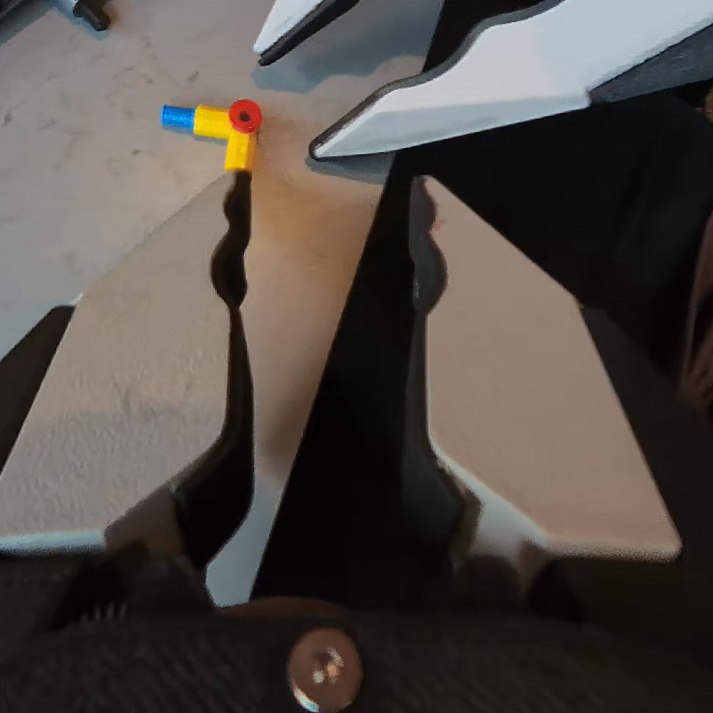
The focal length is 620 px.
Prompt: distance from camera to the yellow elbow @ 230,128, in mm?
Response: 140 millimeters

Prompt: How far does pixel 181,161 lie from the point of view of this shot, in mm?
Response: 145 millimeters

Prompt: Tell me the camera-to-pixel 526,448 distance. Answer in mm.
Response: 77 millimeters

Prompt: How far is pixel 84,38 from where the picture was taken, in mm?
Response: 138 millimeters

